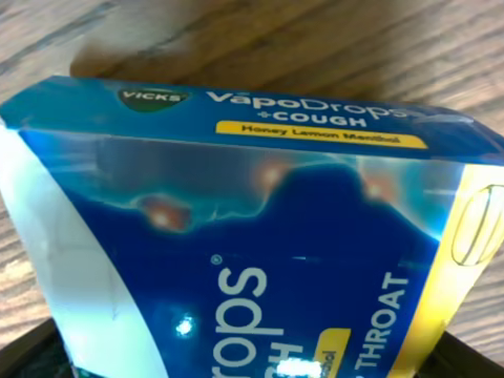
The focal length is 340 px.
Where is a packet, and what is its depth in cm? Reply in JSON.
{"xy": [301, 261], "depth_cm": 5.4}
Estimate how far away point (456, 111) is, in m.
0.070
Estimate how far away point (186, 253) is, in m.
0.053
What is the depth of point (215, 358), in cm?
6.3
